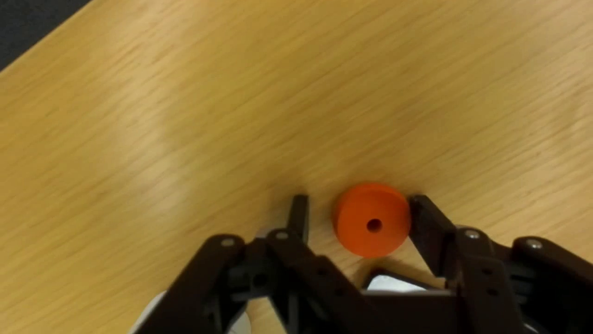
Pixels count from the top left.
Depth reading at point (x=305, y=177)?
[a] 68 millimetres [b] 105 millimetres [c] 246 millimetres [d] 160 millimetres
d
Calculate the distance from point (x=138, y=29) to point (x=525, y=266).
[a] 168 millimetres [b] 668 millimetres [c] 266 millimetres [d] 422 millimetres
a
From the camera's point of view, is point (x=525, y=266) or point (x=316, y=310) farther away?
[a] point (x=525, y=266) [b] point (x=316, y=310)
a
